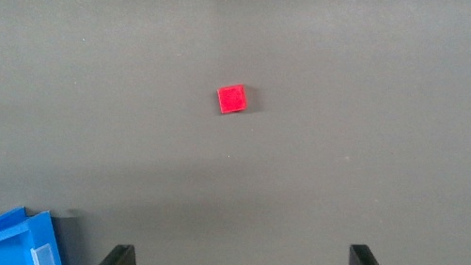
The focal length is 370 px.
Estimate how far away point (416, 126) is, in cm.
57.2
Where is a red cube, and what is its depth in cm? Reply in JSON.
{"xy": [232, 96], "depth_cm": 56.2}
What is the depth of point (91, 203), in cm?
62.6
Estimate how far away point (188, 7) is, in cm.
55.4
